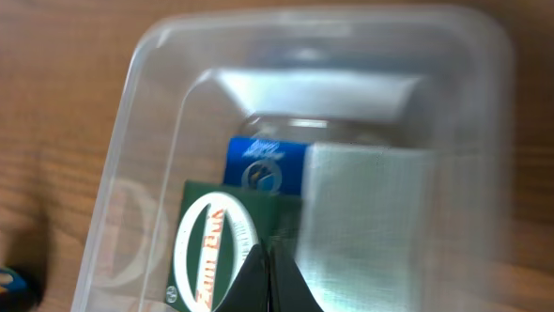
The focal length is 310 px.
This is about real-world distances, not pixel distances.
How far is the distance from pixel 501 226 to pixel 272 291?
0.15m

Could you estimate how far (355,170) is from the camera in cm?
13.5

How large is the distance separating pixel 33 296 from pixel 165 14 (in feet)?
0.80

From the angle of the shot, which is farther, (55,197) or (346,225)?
(55,197)

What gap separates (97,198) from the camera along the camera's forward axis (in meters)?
0.23

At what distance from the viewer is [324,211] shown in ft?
0.44

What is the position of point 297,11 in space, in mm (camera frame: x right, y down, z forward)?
(15, -105, 222)

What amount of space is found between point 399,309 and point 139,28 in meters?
0.27

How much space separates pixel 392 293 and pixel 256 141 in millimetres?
97

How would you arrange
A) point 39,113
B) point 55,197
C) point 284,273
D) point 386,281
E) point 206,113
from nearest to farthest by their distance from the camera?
point 284,273
point 386,281
point 206,113
point 55,197
point 39,113

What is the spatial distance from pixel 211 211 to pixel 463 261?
0.14 m

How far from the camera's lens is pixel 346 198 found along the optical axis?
0.441 feet

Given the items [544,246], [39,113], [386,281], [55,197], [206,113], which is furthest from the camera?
[39,113]

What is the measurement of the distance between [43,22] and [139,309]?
0.28 metres

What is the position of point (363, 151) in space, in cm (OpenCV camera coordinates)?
(3.8, -0.2, 13.5)

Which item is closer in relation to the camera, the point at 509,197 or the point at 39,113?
the point at 509,197

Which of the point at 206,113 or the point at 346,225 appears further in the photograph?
the point at 206,113

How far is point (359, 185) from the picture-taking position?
13.4 cm

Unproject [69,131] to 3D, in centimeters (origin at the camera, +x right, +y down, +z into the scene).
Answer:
(-17.8, -2.1, 25.4)

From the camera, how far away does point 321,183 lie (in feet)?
0.45

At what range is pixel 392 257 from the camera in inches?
5.01

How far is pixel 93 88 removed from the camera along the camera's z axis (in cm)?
25.6

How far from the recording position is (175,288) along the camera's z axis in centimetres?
14.7
